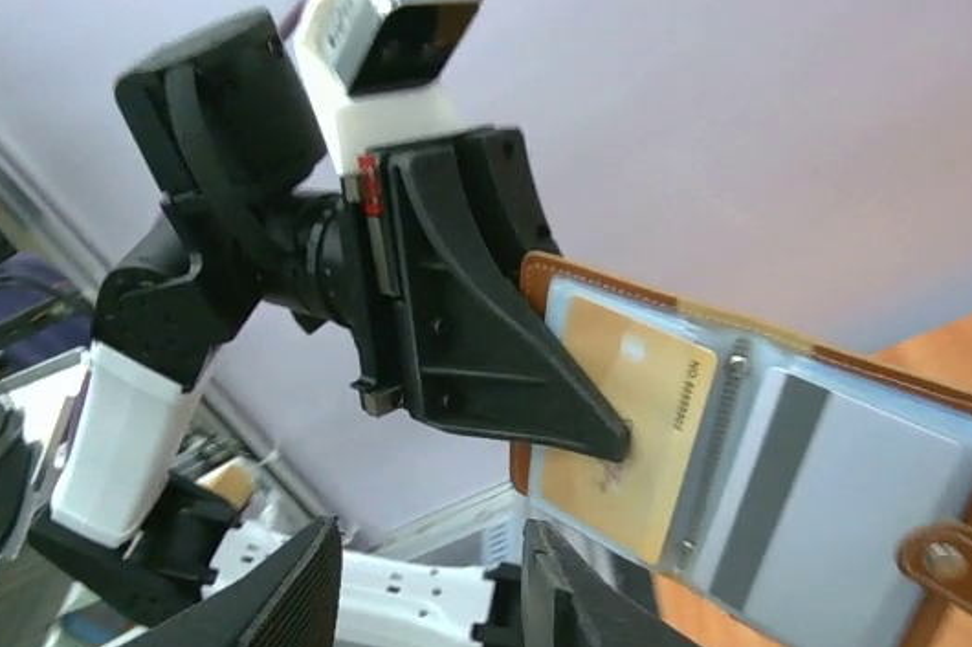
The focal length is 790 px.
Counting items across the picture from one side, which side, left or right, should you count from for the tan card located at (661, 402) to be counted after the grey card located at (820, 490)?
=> Right.
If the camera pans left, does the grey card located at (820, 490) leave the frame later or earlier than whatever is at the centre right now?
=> Earlier.
